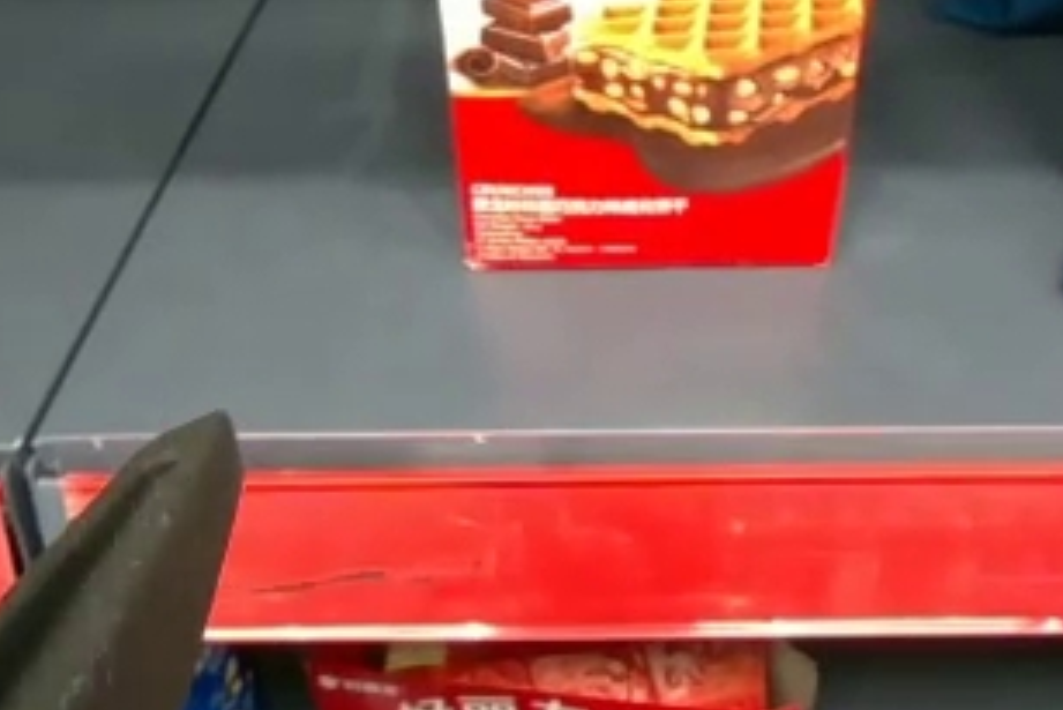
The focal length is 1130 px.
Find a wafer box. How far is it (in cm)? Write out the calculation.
Position in the image: (659, 60)
Opposite edges: (448, 69), (860, 69)
Size in pixels = 860 − 448 = 412 px
True size ≈ 10.4 cm
Distance from the camera = focal length × true size / size in pixels = 1130 × 10.4 / 412 = 28.5 cm
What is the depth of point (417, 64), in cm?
41.5
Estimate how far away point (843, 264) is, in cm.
31.5
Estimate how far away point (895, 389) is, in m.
0.27
